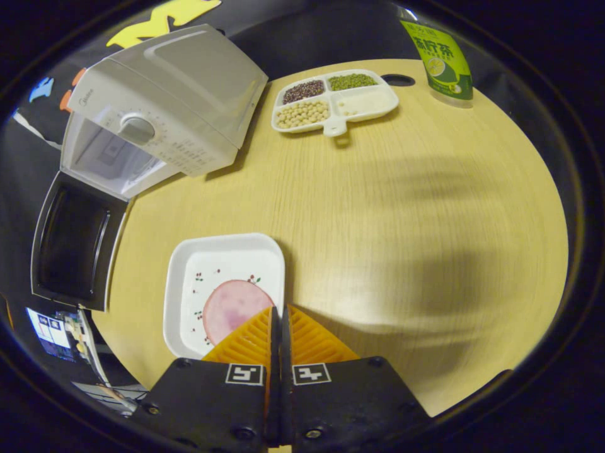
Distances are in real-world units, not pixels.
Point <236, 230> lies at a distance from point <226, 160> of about 9.9 cm.
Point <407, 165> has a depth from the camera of 15.0 cm.
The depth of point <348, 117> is 17.8 cm.
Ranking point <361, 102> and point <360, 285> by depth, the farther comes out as point <361, 102>.
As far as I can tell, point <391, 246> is 13.3 cm from the camera.
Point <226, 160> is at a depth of 21.4 cm.
